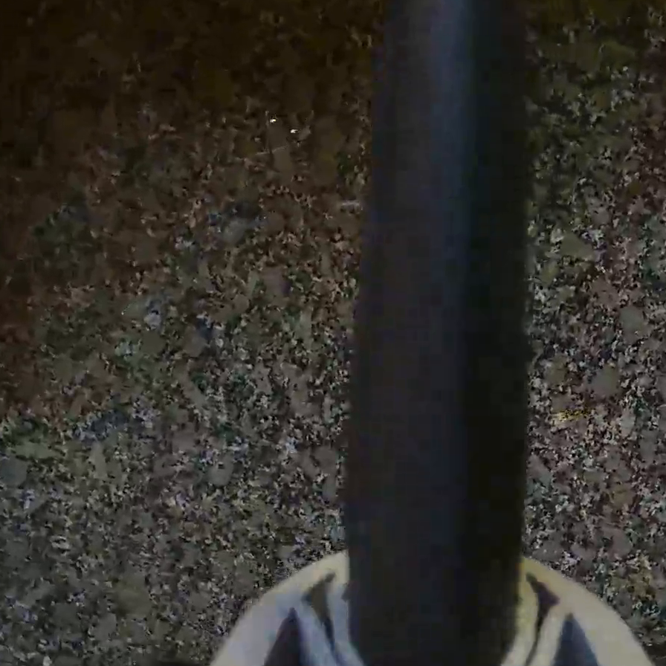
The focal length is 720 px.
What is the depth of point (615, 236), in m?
0.457
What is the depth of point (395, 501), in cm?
8.6
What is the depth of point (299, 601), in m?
0.093
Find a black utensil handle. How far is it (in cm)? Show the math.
Pixel: (438, 379)
Opposite edges: (355, 319), (524, 327)
Size in pixels = √((524 − 355)² + (327 − 319)²) = 169 px
Actual size ≈ 2.0 cm
Depth = focal length × actual size ÷ size in pixels = 720 × 2.0 ÷ 169 = 8.5 cm
